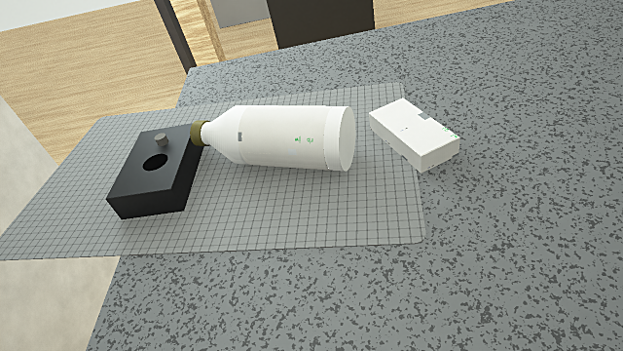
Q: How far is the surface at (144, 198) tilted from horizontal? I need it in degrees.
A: 89°.
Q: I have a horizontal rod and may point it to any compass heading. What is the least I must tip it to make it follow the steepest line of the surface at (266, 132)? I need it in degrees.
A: 44°.
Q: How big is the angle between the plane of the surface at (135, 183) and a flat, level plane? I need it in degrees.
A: 0°.
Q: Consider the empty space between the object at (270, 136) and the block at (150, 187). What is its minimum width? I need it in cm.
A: 0.4 cm.
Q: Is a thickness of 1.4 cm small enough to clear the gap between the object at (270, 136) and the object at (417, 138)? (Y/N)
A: Y.
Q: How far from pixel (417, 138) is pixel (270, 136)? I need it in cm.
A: 14.8 cm.
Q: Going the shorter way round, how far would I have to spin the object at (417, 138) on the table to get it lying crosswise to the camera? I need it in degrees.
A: 65°.
